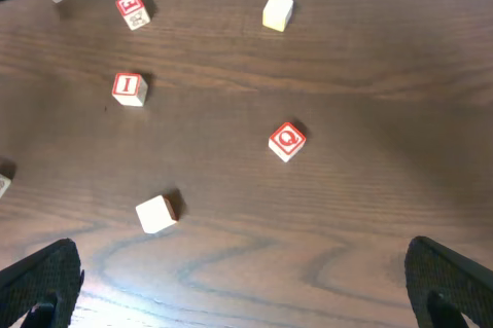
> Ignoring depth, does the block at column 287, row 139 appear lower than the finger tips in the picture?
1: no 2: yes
1
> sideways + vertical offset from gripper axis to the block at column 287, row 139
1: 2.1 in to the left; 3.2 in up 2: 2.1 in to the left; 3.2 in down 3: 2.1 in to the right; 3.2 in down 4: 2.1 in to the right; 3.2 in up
3
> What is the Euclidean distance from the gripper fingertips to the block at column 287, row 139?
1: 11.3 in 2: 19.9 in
1
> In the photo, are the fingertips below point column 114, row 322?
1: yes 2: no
2
